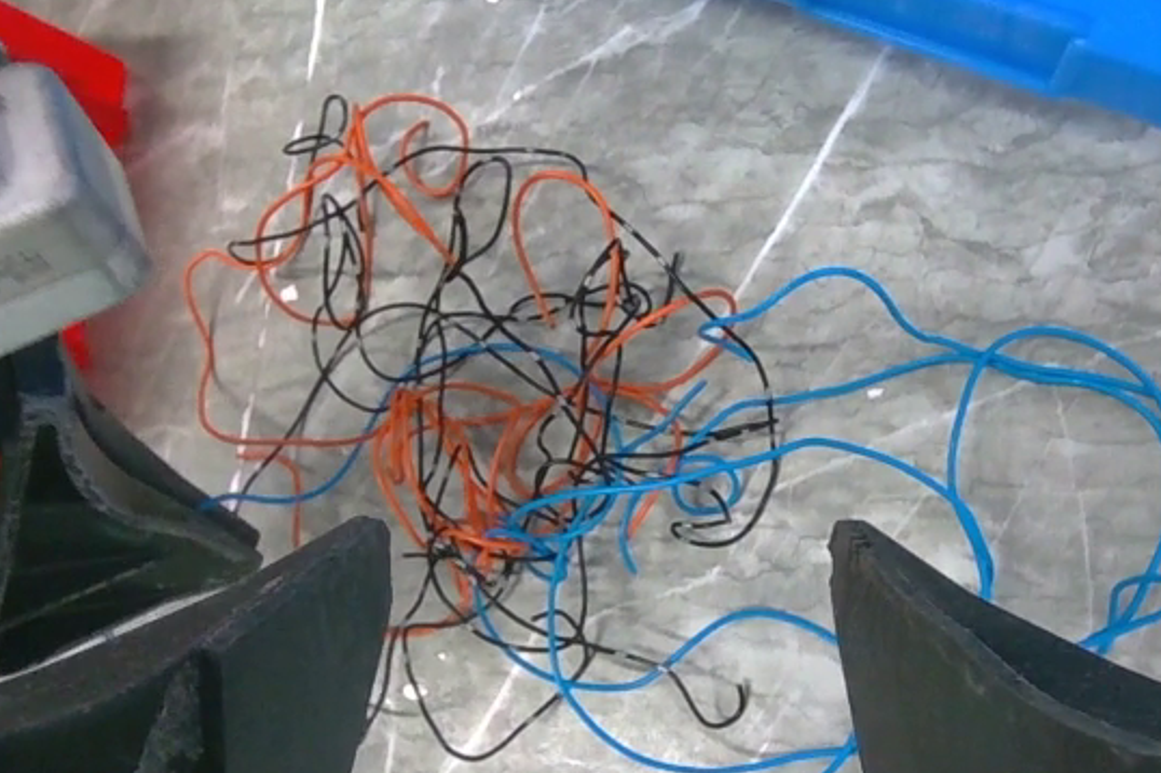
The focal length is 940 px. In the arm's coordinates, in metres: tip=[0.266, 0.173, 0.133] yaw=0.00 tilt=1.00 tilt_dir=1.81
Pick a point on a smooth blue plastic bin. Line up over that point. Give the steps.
Smooth blue plastic bin: at (1140, 9)
Spot straight below the gripper: (776, 525)
Error right in the image ~ 0.091 m
Error up in the image ~ 0.107 m
Image right, in the arm's axes = (cos(yaw), sin(yaw)) = (cos(0.00), sin(0.00)) = (1.000, 0.000)
Image up, in the arm's axes = (-sin(yaw), cos(yaw)) = (0.000, 1.000)
Move = error right * image right + error up * image up = 0.091 * (1.000, 0.000) + 0.107 * (0.000, 1.000) = (0.091, 0.107) m
New position = tip + move = (0.266, 0.173) + (0.091, 0.107) = (0.357, 0.280) m
Distance to move = sqrt(0.091**2 + 0.107**2) = 0.140 m
Lined up to begin with (within 0.02 m)? 0.140 >= 0.02, so no
